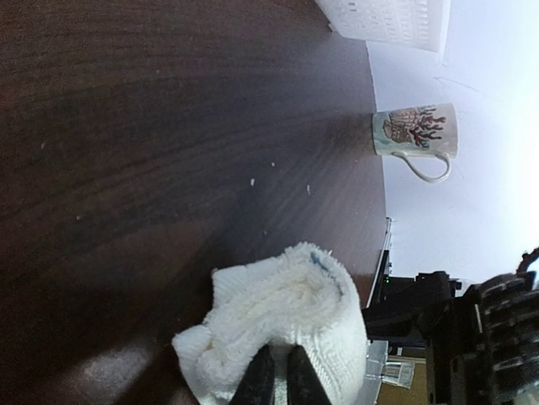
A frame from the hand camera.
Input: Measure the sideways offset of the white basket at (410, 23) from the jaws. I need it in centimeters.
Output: About 11 cm to the right, I think.
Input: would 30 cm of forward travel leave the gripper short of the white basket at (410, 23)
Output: No
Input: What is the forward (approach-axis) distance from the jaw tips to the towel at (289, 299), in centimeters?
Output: It's 1 cm.
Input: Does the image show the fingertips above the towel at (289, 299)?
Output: No.
